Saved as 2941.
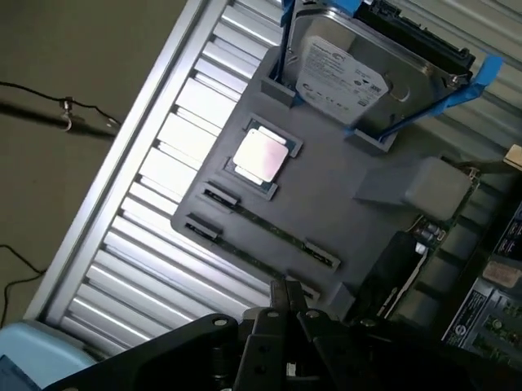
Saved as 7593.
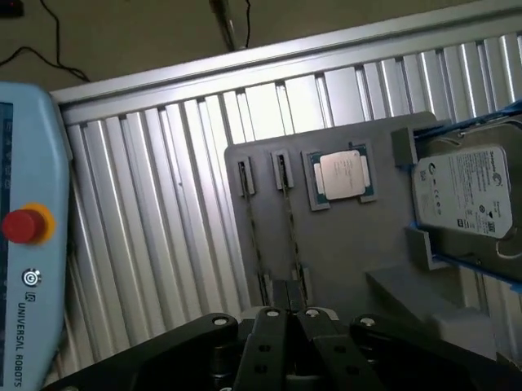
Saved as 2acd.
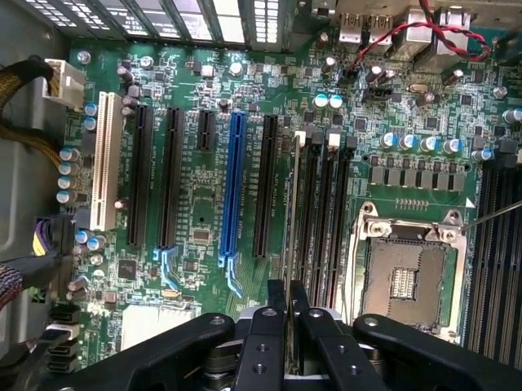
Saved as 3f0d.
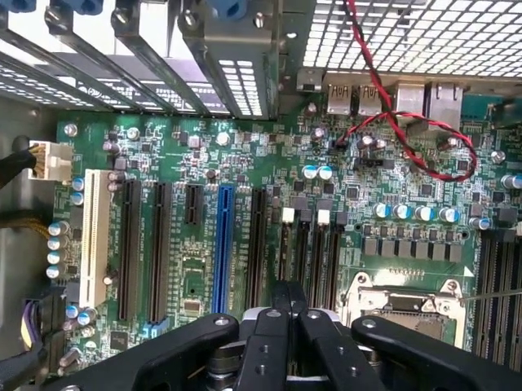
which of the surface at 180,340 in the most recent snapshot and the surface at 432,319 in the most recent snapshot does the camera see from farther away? The surface at 432,319 in the most recent snapshot.
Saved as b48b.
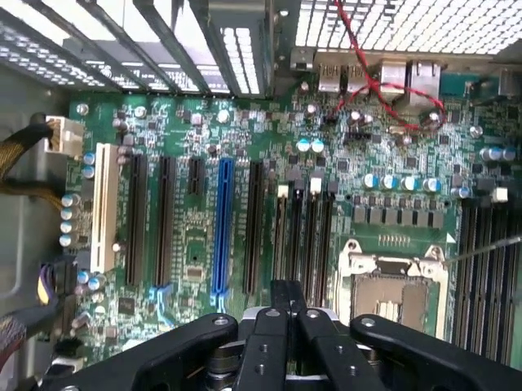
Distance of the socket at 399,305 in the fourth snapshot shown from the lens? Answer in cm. ~20.1 cm.
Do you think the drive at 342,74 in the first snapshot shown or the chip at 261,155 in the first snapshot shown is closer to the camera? The drive.
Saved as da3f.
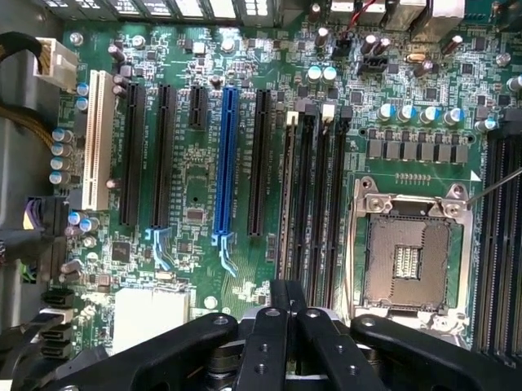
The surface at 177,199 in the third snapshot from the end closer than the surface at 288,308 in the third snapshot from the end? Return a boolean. False
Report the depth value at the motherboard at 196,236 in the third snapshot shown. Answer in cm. ~21.2 cm.
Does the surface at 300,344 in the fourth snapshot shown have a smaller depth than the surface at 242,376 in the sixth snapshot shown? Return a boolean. False
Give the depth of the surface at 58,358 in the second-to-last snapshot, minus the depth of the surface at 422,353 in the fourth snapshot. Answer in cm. 13.9 cm.
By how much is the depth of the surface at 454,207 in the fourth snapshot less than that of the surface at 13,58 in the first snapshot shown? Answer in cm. 100.4 cm.
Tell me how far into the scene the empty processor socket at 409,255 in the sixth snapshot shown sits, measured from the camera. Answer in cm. ~19.9 cm.
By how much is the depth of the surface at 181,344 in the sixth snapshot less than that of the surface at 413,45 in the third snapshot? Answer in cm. 9.3 cm.
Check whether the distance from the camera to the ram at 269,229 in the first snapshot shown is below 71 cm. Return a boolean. True
